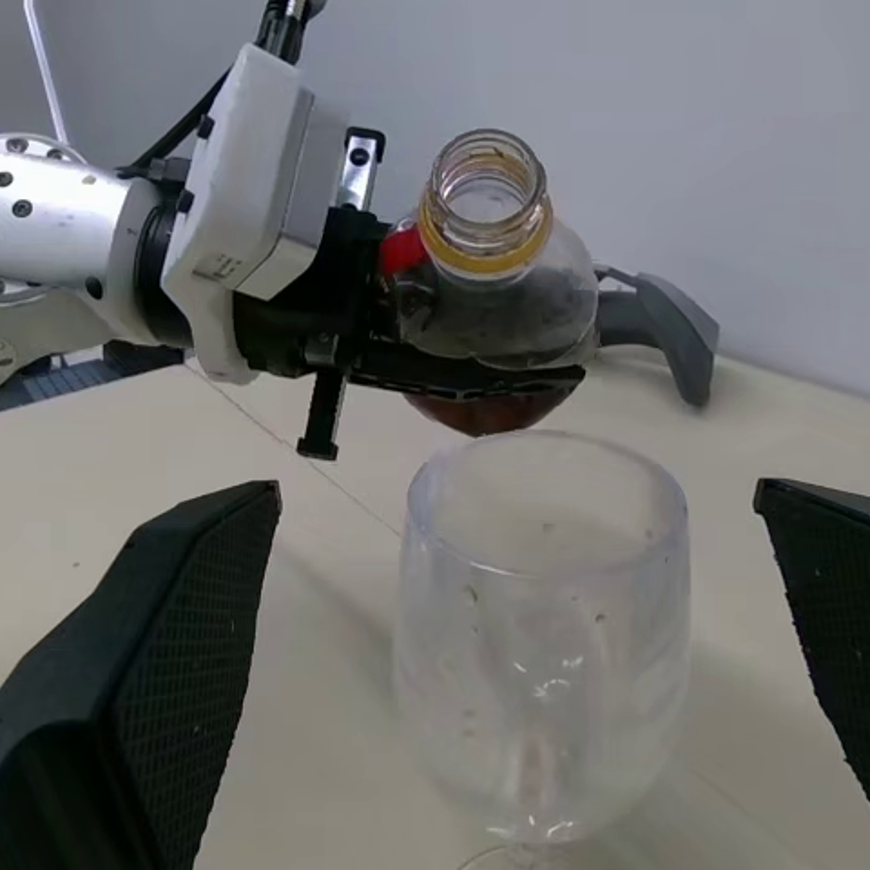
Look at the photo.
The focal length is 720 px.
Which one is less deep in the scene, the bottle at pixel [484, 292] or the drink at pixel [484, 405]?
the bottle
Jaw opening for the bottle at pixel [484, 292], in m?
0.05 meters
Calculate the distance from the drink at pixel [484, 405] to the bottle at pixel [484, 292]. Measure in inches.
2 inches
